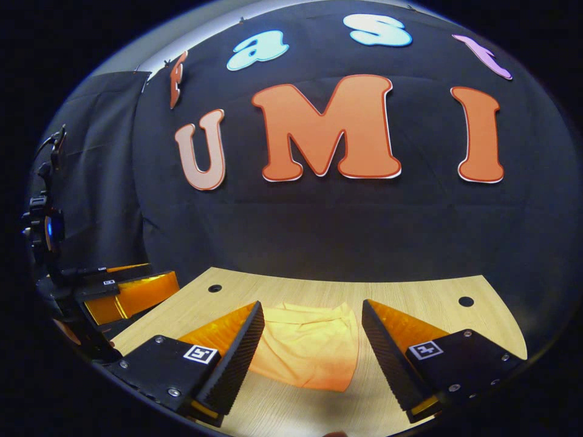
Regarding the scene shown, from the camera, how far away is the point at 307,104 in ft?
1.363

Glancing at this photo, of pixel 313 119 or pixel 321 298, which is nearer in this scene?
pixel 313 119

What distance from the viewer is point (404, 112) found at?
1.118ft

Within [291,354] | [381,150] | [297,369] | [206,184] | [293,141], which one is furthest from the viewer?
[206,184]

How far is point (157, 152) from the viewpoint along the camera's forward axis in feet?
2.187

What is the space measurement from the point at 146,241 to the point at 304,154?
0.754 metres

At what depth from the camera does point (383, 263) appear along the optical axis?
51.3cm

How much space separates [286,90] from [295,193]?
0.333m

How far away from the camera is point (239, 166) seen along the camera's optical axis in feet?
1.806

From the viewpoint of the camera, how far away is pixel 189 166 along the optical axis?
0.630m

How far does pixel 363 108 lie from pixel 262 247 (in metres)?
0.563

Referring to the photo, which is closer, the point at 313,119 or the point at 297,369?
the point at 297,369

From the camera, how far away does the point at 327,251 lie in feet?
1.846

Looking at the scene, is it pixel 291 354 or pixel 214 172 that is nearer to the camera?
pixel 291 354

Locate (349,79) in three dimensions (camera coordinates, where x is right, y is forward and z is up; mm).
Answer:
(135, 355, 402)

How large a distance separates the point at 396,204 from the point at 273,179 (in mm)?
333

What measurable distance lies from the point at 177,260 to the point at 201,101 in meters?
0.742

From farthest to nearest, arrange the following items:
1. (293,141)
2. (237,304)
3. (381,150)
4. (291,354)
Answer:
1. (237,304)
2. (293,141)
3. (381,150)
4. (291,354)

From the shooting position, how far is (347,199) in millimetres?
476

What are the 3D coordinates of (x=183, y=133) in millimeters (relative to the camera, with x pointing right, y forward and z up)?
(-418, 597, 366)

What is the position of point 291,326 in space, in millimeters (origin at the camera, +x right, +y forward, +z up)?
(-4, 411, -299)

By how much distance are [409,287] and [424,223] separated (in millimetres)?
233

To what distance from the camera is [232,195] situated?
60.2cm
